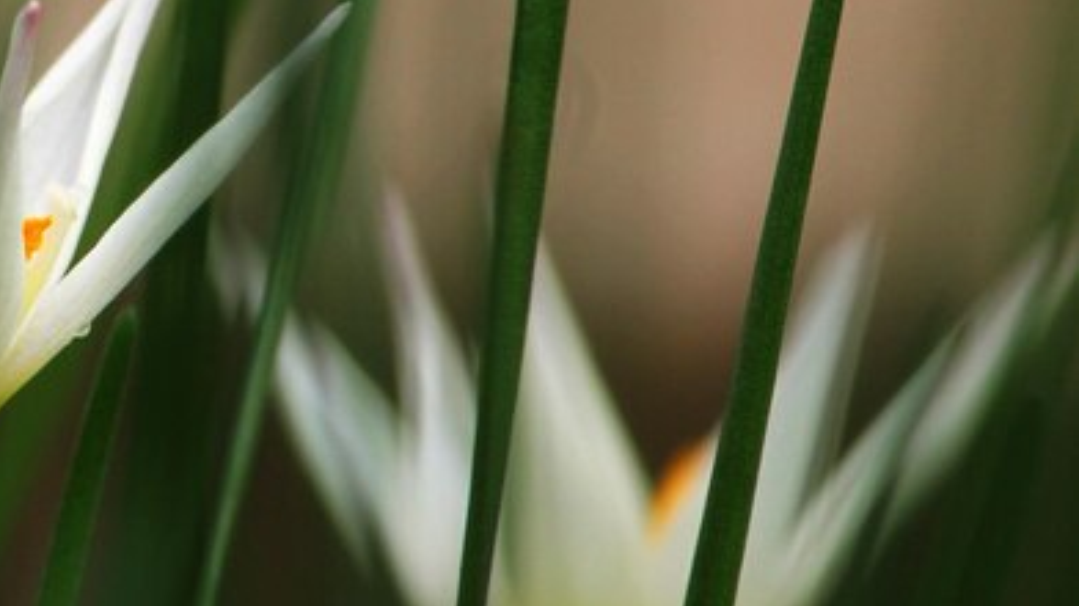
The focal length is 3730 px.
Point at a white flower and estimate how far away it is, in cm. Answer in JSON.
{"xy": [609, 508], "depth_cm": 18.6}
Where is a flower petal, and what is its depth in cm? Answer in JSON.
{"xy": [576, 530], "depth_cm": 18.5}
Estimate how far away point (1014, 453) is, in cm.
16.8
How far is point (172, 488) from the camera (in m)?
0.163
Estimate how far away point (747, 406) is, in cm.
14.4
